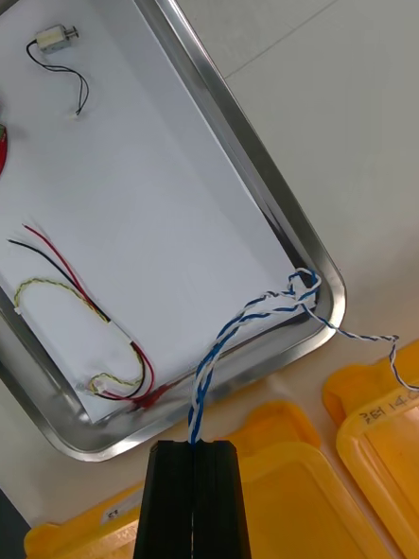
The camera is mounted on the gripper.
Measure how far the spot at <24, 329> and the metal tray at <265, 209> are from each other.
The distance is about 8.6 in.
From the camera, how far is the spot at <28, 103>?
Roughly 10.4 in from the viewpoint.
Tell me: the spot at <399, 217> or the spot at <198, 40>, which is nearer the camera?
That would be the spot at <198, 40>.
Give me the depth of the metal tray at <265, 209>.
10.6 in from the camera.
